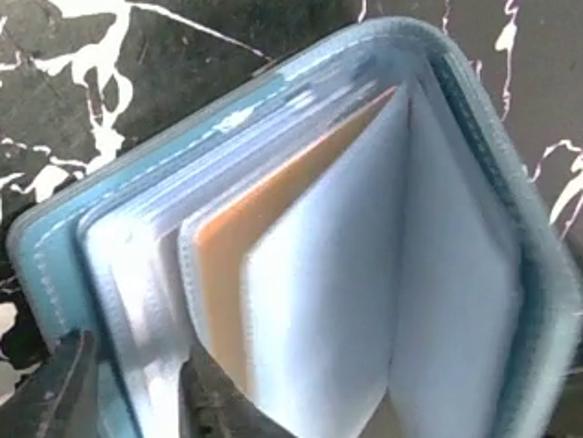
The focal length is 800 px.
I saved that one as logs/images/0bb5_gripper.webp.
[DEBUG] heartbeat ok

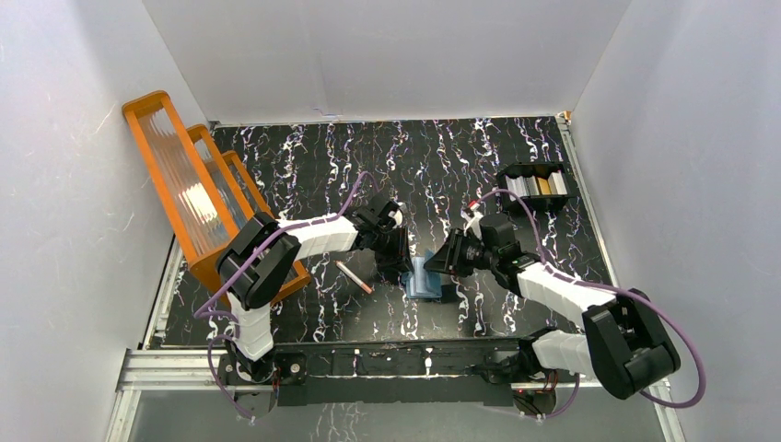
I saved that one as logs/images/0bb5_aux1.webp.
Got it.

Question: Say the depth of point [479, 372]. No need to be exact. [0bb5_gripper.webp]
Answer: 0.15 m

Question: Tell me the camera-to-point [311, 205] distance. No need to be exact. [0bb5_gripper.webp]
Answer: 0.15 m

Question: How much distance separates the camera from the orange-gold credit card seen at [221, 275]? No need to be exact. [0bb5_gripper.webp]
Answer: 0.14 m

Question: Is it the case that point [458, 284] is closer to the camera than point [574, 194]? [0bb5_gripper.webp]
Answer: yes

